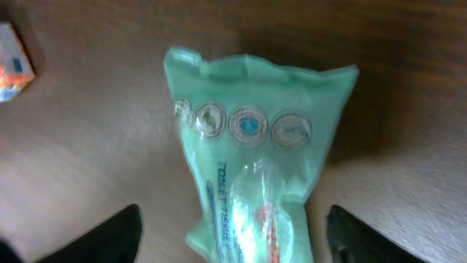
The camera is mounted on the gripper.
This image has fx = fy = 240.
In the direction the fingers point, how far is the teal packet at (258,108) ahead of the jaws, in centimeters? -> ~0.9 cm
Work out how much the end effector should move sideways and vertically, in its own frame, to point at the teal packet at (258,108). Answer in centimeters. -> right 1.0 cm, up 4.3 cm
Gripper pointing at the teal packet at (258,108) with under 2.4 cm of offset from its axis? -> nope
